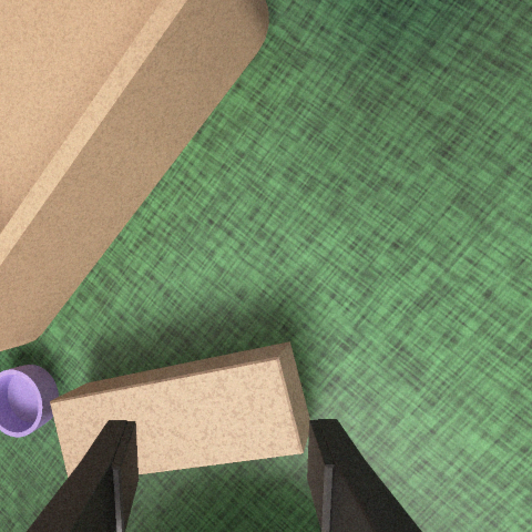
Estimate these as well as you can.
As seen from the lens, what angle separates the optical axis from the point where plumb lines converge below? 12 deg
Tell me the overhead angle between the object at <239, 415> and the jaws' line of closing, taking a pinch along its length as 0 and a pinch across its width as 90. 15 deg
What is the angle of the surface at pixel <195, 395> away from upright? 90 deg
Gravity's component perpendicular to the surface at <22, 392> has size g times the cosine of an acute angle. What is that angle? 0 deg
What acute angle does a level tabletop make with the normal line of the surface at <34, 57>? 90 deg
